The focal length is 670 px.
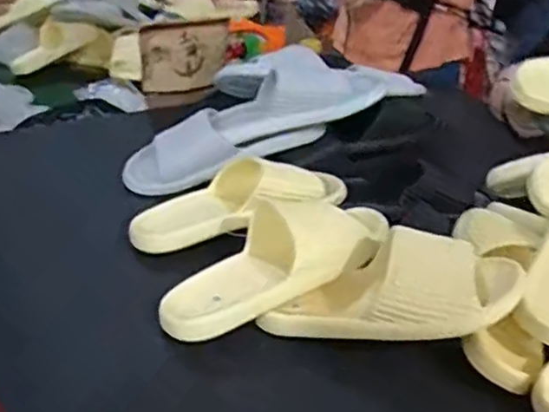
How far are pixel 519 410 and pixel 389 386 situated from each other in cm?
11.5

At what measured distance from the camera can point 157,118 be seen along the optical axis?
3.663ft

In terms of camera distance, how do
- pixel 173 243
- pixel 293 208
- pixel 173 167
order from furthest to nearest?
pixel 173 167 → pixel 173 243 → pixel 293 208

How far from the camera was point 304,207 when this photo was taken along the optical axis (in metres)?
0.69

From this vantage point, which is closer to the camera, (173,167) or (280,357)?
(280,357)

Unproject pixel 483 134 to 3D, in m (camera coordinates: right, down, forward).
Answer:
(0.323, -0.111, 1.053)

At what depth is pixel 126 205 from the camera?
84.5 cm

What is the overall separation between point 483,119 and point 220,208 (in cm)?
49.8

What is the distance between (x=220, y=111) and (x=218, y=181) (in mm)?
151

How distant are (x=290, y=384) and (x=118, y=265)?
234mm

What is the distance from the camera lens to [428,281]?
0.60 m

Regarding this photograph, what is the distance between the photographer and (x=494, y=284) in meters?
0.61

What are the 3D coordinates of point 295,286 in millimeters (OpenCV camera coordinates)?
(20, 78, 648)

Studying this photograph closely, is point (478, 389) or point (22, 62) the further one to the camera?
point (22, 62)

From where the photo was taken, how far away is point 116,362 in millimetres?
661

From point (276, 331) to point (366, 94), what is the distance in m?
0.35

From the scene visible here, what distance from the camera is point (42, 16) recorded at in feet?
5.36

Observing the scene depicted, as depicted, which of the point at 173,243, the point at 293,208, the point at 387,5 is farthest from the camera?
the point at 387,5

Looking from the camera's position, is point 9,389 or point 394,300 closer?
point 394,300

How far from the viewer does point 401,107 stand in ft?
3.34

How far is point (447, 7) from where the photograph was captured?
1.49 m

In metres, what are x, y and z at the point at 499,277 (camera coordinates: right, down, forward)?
(0.203, 0.065, 0.610)

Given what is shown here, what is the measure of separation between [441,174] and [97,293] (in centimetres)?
50.6
